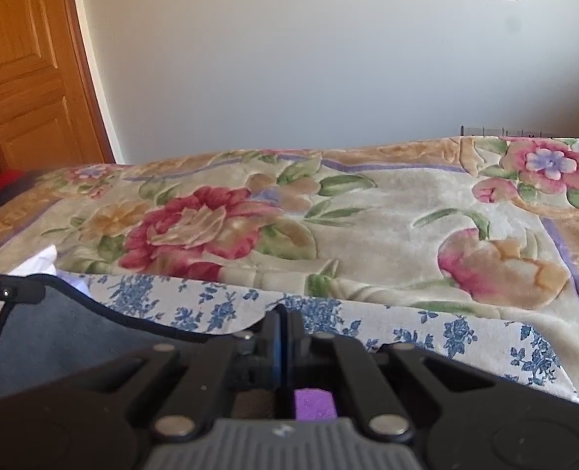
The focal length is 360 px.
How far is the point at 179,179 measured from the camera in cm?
77.0

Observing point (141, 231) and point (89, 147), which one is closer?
point (141, 231)

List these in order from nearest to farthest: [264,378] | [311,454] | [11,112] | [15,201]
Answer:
[311,454] < [264,378] < [15,201] < [11,112]

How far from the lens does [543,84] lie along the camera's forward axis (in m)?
1.065

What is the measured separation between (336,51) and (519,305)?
4.134 feet

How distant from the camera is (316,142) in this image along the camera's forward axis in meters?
1.533

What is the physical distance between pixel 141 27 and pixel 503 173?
167.9 cm

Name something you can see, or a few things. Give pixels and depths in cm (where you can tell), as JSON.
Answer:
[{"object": "towel", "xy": [74, 343]}, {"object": "wooden door", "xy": [20, 58], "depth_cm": 119.3}]

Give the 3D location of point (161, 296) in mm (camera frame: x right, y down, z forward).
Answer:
(-149, 71, 403)

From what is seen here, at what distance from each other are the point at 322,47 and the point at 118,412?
147.5cm

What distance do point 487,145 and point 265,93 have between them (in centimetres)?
108.5

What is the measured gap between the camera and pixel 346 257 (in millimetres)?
449

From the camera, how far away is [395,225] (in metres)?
0.491

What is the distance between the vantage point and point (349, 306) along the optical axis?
332mm

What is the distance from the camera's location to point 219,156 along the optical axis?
32.11 inches

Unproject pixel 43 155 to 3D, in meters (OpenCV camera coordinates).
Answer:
(-1.166, -0.378, 1.415)

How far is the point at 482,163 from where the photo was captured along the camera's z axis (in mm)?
580
